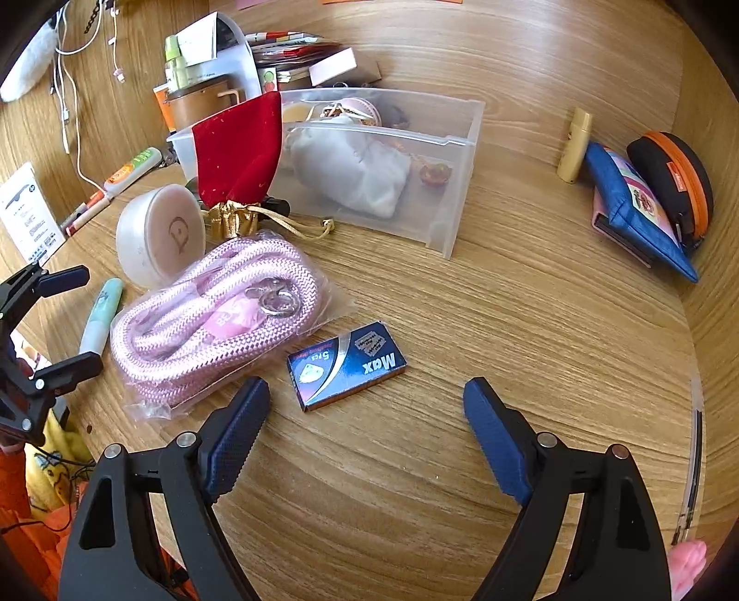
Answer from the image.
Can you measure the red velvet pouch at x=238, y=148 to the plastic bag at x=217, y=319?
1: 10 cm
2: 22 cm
1
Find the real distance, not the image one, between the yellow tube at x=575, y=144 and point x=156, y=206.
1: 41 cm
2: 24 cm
1
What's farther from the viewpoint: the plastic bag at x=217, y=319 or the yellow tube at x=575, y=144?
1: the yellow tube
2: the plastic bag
1
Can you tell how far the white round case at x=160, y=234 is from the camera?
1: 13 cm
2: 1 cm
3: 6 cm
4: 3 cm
1
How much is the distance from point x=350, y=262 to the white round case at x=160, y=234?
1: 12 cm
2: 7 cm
1
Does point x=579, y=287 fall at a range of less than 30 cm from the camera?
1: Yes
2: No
1
